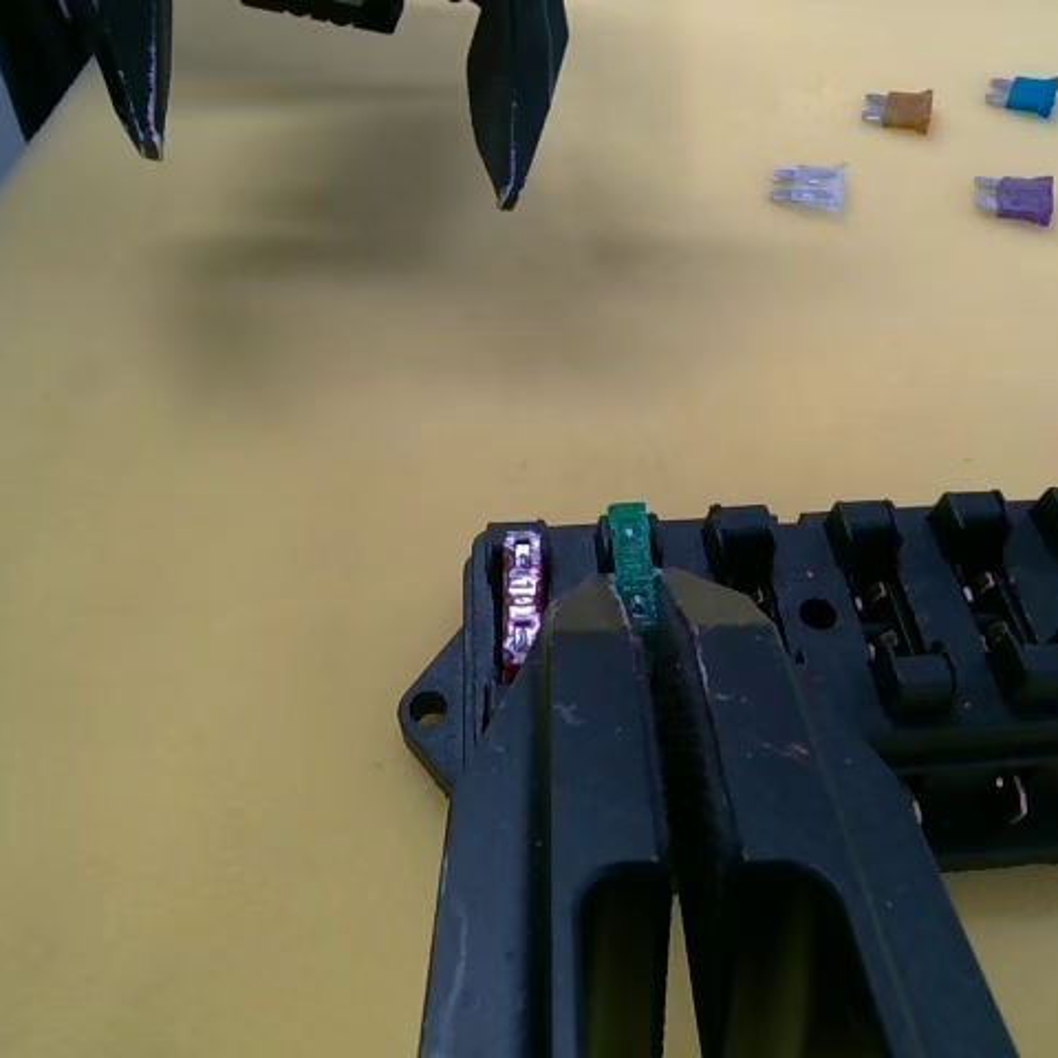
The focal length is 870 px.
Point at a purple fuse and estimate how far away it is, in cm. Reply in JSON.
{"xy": [1010, 197], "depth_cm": 22.5}
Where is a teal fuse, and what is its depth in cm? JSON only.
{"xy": [1026, 93], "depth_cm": 26.1}
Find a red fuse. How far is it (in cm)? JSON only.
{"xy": [525, 583], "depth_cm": 11.8}
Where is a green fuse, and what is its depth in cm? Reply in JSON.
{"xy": [629, 519], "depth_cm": 11.1}
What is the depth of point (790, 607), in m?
0.117
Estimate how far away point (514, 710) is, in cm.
7.0
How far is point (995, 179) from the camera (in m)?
0.236
